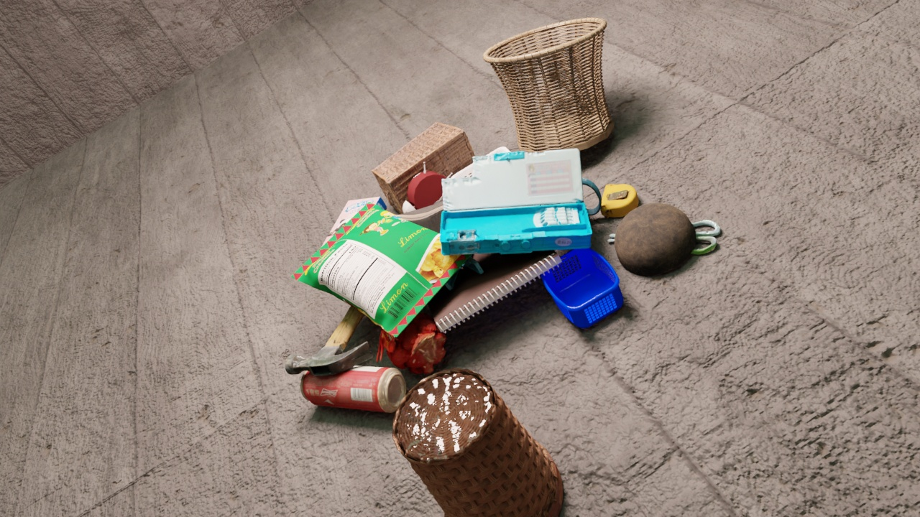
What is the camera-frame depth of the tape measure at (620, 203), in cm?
111.0
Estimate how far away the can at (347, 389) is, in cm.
102.7
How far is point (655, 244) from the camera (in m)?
0.969
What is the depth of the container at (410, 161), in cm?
133.9
